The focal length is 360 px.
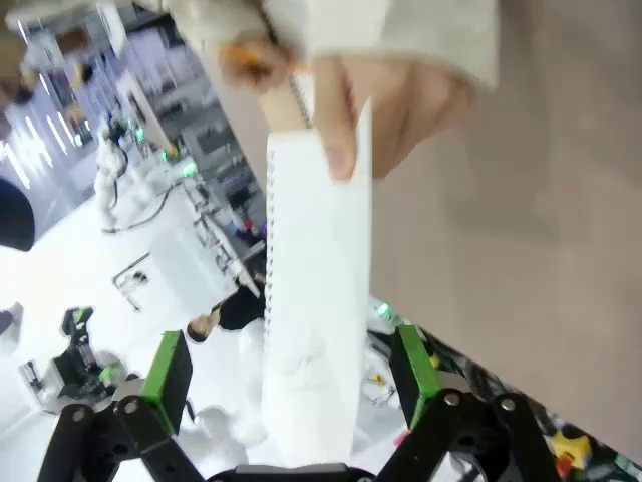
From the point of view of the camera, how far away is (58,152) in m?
3.546

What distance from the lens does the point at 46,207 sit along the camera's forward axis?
367.6 centimetres

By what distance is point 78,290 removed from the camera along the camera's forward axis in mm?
2508

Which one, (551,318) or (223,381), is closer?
(551,318)

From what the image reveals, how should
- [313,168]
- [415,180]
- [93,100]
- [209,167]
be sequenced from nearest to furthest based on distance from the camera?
[313,168] → [415,180] → [209,167] → [93,100]

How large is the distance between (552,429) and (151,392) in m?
0.824

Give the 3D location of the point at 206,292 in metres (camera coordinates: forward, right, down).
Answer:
(2.369, -0.783, 0.295)

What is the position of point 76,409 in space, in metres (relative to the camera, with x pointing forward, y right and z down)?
(0.078, -0.068, 0.045)

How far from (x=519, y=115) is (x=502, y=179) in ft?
0.198

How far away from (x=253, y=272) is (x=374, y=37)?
2625 mm

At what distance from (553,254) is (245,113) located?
55.1 cm

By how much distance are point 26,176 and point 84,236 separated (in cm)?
206.5

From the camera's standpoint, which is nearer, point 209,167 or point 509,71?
point 509,71

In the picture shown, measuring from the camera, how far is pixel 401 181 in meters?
0.380

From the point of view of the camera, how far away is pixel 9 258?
244.0 cm

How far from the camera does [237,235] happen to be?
9.594ft

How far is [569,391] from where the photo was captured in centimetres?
31.9

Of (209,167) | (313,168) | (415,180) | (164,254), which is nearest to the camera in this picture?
(313,168)

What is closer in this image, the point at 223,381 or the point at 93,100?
the point at 223,381

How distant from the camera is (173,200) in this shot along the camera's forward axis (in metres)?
2.492

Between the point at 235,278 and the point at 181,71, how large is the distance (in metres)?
2.626

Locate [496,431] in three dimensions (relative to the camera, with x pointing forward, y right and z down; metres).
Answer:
(0.085, 0.049, 0.051)

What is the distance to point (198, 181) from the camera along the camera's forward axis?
219.5 centimetres
